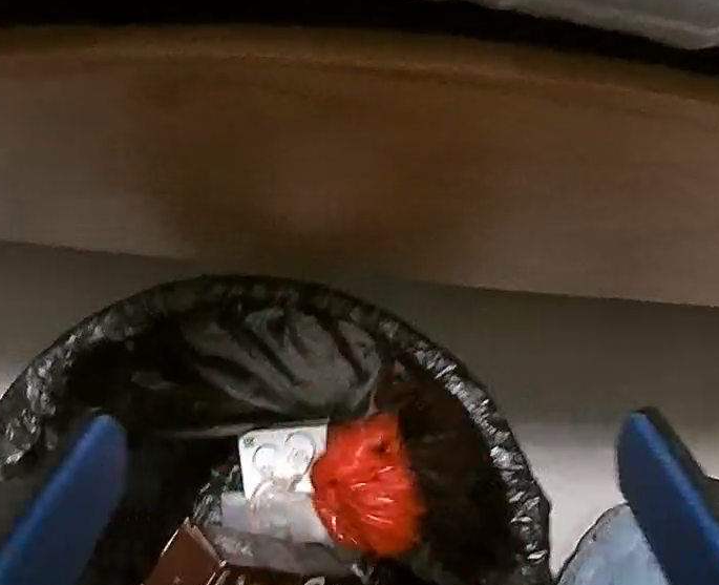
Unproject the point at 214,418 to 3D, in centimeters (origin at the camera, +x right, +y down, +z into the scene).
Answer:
(-10.0, 8.8, 43.5)

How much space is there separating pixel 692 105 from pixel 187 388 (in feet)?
1.042

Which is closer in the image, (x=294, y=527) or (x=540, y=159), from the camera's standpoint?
(x=540, y=159)

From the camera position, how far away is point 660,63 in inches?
6.17

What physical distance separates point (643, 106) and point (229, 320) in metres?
0.235

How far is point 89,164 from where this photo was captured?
0.235 m

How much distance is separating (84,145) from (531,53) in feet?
0.526

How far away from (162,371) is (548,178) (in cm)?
24.3

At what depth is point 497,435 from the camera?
291mm

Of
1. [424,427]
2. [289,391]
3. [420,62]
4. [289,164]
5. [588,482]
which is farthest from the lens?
[588,482]

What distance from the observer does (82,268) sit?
596mm

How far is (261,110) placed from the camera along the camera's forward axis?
190 millimetres

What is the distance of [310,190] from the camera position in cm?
23.7

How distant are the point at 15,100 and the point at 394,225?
153mm

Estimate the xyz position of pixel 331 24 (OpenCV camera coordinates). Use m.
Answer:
(-0.008, -0.072, 0.164)

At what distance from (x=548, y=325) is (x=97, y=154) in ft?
1.461

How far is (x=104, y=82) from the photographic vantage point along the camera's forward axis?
0.597 feet

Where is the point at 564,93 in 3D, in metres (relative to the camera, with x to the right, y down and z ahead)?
(0.056, -0.054, 0.165)

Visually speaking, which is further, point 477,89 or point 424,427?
point 424,427

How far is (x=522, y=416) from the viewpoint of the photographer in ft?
1.792

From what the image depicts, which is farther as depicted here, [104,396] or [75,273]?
[75,273]

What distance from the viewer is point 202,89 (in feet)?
0.598

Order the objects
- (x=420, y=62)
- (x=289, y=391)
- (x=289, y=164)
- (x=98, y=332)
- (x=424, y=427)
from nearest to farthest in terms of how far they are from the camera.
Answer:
(x=420, y=62), (x=289, y=164), (x=98, y=332), (x=424, y=427), (x=289, y=391)
